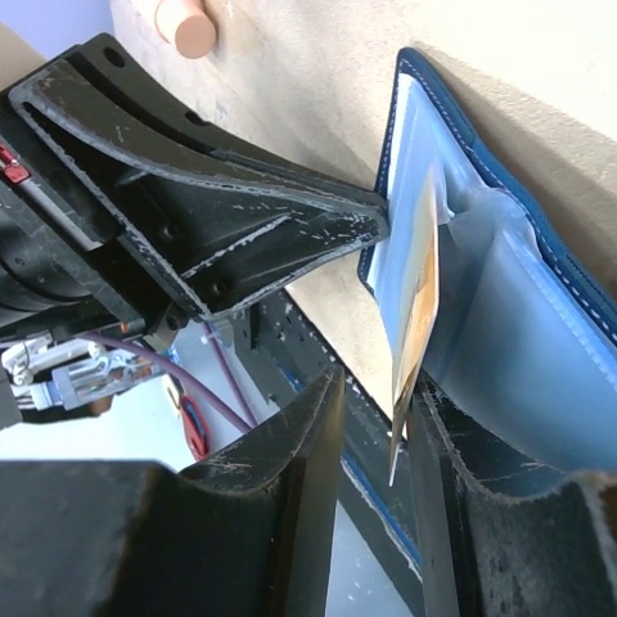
how far is the hand from the card holder at pixel x=534, y=350 at the finger tips 4.7 cm
